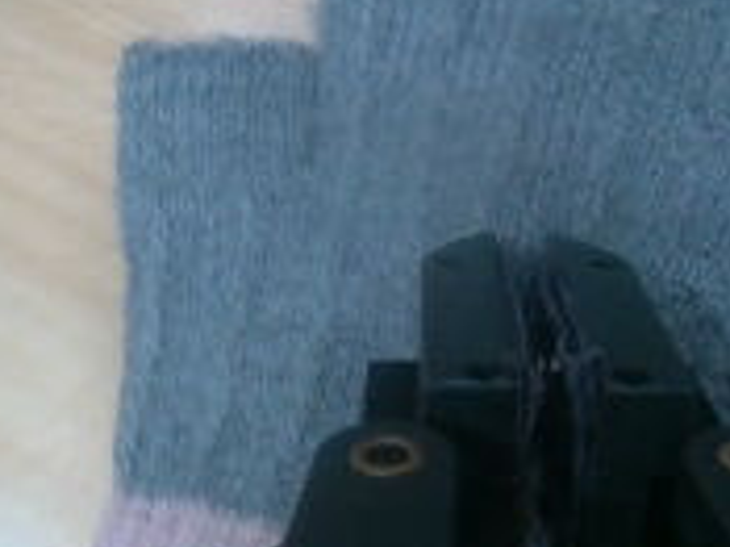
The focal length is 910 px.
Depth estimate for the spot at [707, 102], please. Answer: 104 mm.
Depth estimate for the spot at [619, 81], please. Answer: 107 mm.
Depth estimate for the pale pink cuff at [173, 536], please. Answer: 131 mm.
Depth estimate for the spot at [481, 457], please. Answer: 74 mm.
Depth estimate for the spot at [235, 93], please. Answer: 123 mm.
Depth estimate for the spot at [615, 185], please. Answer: 108 mm.
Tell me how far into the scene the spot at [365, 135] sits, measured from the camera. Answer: 114 mm.
